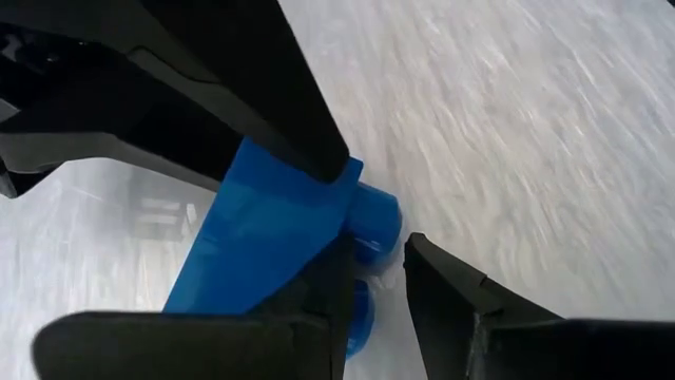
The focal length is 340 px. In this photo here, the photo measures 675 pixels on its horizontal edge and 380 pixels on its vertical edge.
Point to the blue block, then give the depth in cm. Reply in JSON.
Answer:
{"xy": [276, 228], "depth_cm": 9.5}

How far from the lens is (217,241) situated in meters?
0.09

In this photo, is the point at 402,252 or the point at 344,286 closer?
the point at 344,286

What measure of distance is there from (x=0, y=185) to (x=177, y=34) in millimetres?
102

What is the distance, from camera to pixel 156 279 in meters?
0.14

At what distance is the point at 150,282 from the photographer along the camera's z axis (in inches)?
5.52

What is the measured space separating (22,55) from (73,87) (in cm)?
1.3

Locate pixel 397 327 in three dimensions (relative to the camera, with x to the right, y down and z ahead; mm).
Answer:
(20, 47, 120)

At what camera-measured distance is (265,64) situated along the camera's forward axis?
7.3 cm

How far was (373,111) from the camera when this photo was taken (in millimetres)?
153

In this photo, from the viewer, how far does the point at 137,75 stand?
0.328 feet

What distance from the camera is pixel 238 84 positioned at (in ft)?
0.23

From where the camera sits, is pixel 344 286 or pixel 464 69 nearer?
pixel 344 286

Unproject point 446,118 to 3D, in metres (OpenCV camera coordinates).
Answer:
(0.046, -0.032, 0.147)

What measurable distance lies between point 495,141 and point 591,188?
38mm

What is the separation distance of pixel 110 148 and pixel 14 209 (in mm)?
115

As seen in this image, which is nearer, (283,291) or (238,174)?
(283,291)

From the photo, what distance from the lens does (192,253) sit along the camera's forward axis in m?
0.09
